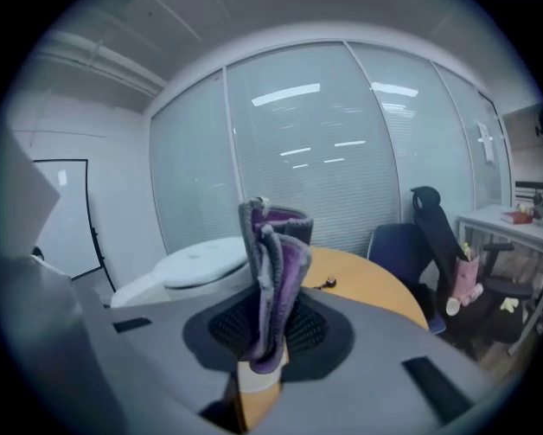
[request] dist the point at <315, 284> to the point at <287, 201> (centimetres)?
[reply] approximately 53.3 cm
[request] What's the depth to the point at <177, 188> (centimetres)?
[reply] approximately 102.8 cm
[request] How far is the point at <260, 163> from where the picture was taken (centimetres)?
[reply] approximately 83.2 cm
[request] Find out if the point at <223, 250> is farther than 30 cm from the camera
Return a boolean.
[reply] false
